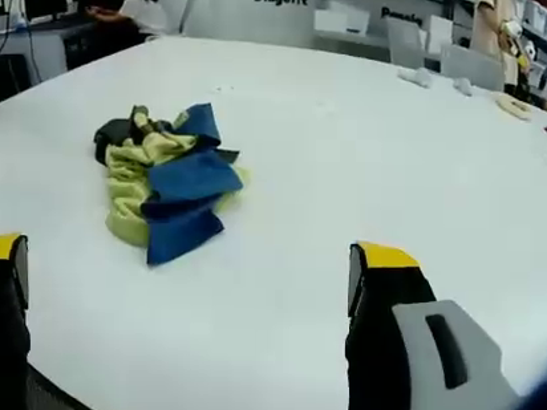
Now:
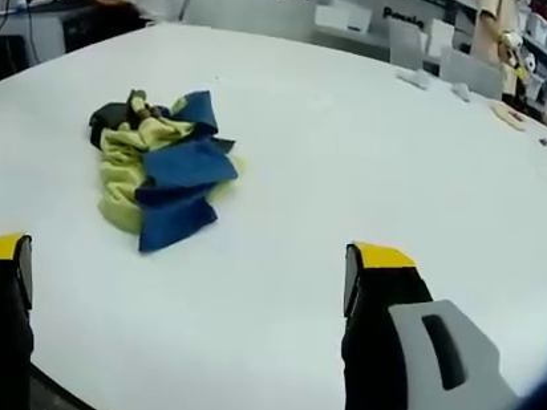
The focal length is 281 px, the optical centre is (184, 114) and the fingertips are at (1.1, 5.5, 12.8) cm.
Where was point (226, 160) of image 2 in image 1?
[231, 170]
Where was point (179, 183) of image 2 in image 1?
[184, 196]
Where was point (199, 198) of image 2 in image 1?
[205, 210]
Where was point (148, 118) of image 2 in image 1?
[151, 133]
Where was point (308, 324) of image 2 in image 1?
[313, 329]
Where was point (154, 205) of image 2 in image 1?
[160, 218]
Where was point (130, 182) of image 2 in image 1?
[136, 197]
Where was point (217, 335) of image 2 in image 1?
[225, 341]
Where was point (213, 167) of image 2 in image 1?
[217, 179]
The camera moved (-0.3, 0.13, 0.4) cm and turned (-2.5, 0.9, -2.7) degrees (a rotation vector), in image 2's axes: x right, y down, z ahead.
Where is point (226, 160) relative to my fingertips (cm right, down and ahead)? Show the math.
Same point in image 1: (231, 170)
Lens distortion: small
With the camera's turn undone = (231, 170) rotated by (2.5, -0.9, 2.7) degrees = (224, 159)
Shift in x = 224 - 226 = -2 px, too small to triangulate
Depth by eye ≈ 32.1 cm
Right of the camera = (x - centre x) × depth / focal length = (226 - 184) × 32.1 / 281 = 4.8 cm
Down from the camera = (y - centre y) × depth / focal length = (160 - 114) × 32.1 / 281 = 5.3 cm
From the fingertips = (right, down, depth) - fingertips = (4.8, 5.3, 32.1) - (1.1, 5.5, 12.8) = (3.7, -0.2, 19.3) cm
Between the fingers? no
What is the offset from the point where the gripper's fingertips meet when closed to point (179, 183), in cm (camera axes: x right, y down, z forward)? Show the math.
Same point in image 1: (184, 196)
Lens distortion: small
With the camera's turn undone = (184, 196) rotated by (2.5, -0.9, 2.7) degrees = (176, 183)
Shift in x = 176 - 179 = -3 px, too small to triangulate
Depth by eye ≈ 25.2 cm
Right of the camera ≈ -0.4 cm
Down from the camera ≈ 6.4 cm
From the fingertips = (right, down, depth) - fingertips = (-0.4, 6.4, 25.2) - (1.1, 5.5, 12.8) = (-1.5, 0.9, 12.4) cm
Between the fingers? no
